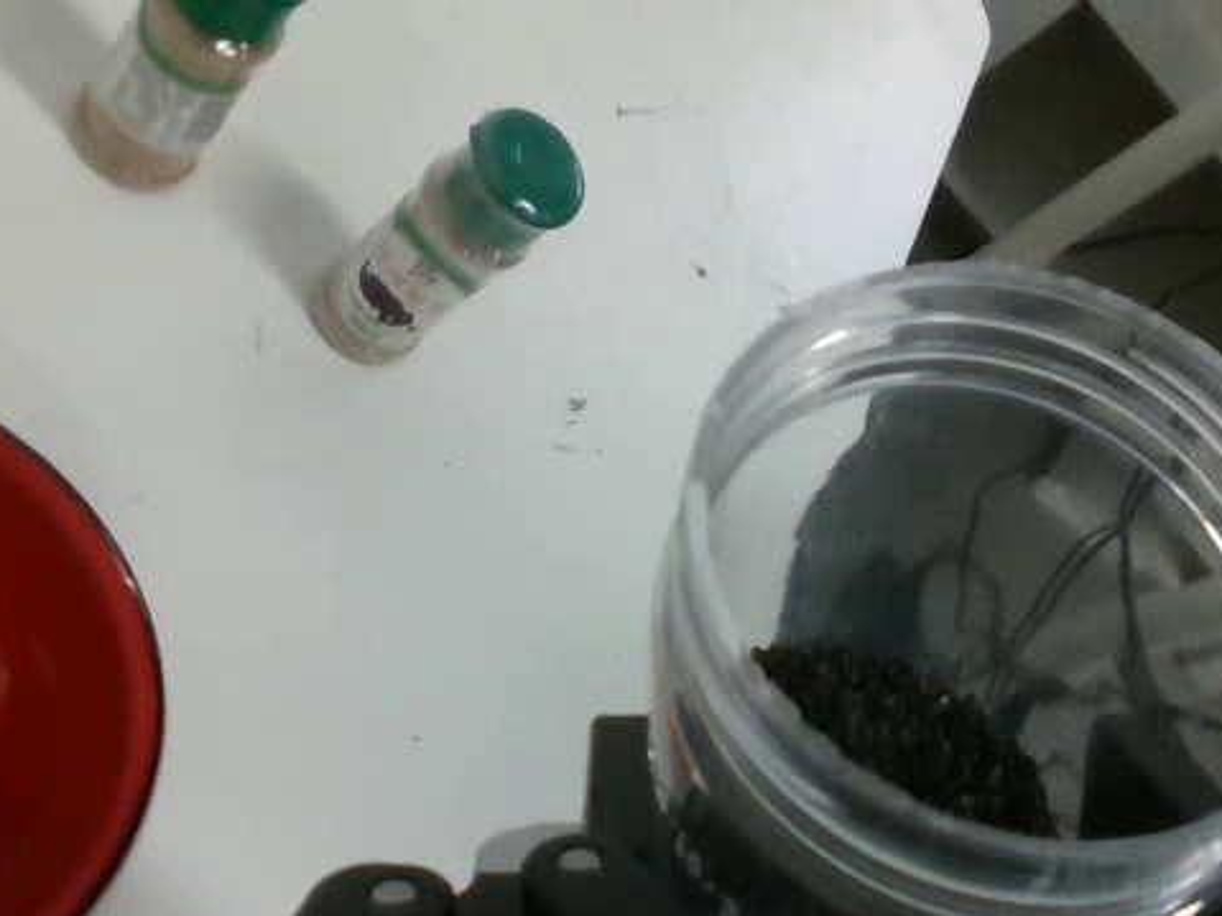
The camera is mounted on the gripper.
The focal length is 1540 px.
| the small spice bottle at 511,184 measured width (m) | 0.033 |
